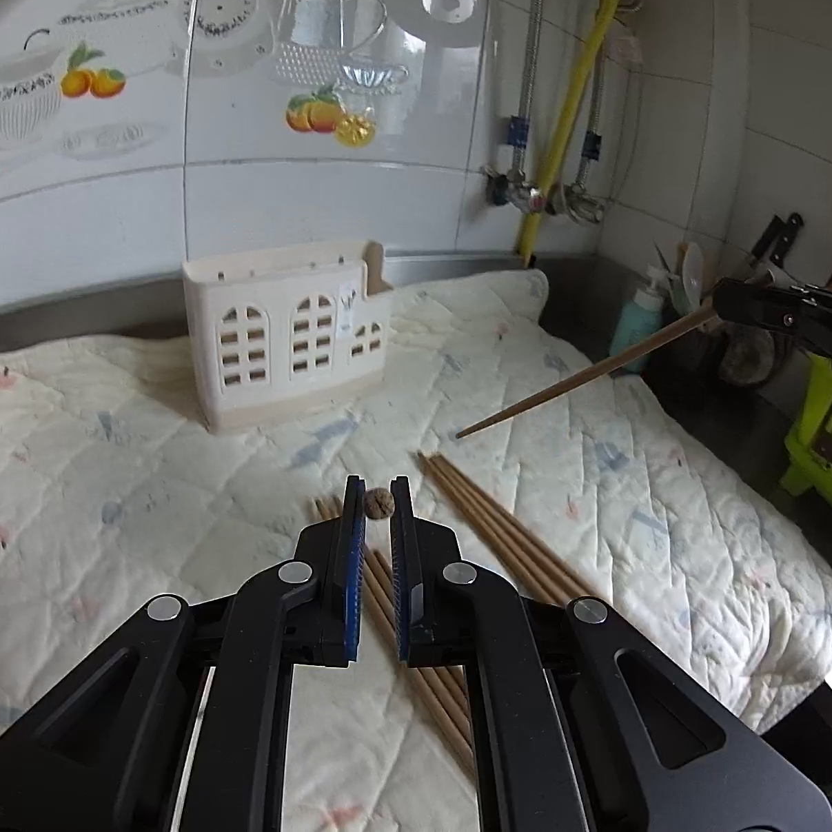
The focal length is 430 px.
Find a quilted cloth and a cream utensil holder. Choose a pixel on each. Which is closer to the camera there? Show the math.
Quilted cloth: pixel (99, 487), depth ~ 28.1 cm
Cream utensil holder: pixel (292, 342), depth ~ 35.3 cm
Compare the depths: 28.1 < 35.3
Closer: quilted cloth
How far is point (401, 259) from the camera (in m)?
0.49
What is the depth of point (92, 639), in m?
0.18
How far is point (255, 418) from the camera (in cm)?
37.1
